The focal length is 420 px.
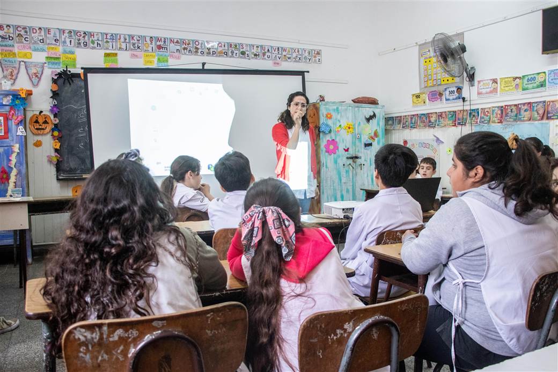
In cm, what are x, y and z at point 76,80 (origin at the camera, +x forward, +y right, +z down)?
(472, -225, -117)

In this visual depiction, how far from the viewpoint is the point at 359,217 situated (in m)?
2.27

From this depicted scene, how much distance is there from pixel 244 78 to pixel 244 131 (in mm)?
663

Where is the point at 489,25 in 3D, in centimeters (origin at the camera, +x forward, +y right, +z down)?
(496, 246, -188)

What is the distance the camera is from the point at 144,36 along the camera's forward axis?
16.8ft

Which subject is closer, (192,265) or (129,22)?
(192,265)

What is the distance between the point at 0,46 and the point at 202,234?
3638mm

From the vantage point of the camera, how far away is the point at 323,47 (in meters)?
6.25

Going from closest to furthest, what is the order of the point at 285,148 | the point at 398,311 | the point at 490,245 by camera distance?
the point at 398,311 < the point at 490,245 < the point at 285,148

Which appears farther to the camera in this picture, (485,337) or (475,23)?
(475,23)

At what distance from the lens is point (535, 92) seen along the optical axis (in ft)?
14.9

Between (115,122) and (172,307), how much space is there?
4.07m

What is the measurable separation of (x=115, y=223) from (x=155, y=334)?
13.0 inches

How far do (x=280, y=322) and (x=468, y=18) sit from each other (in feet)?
17.1

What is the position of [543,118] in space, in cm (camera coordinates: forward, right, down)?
(444, 277, -70)

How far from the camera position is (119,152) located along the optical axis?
15.6ft

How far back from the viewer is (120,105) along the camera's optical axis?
4723 millimetres

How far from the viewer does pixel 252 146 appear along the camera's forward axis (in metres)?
5.47

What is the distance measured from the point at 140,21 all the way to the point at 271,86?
1754 mm

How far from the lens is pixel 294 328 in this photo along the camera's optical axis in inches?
48.1

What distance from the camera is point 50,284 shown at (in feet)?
3.83

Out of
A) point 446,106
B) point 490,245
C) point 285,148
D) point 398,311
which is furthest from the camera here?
point 446,106
